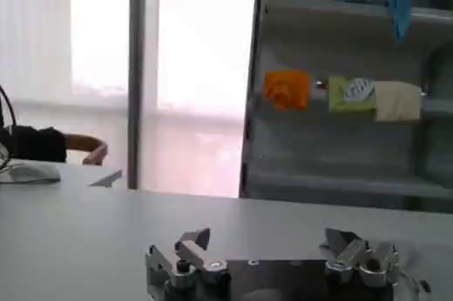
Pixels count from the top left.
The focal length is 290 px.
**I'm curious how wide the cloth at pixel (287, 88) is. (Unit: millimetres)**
186 millimetres.

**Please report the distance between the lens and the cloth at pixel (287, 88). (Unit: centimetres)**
111.8 centimetres.

